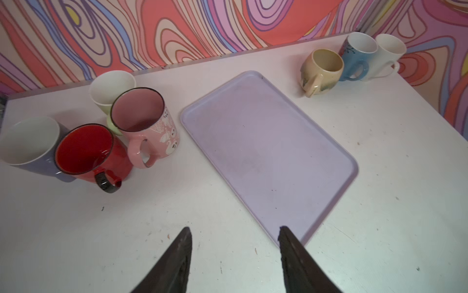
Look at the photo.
> How much is the distance from the blue mug seen at x=359, y=47 to the beige mug seen at x=316, y=70?
18.1 cm.
> Which is more close to camera, the pink ghost mug seen at x=147, y=111 or the blue mug seen at x=359, y=47?
The pink ghost mug.
> How long is the lilac tray?
38.5 cm.
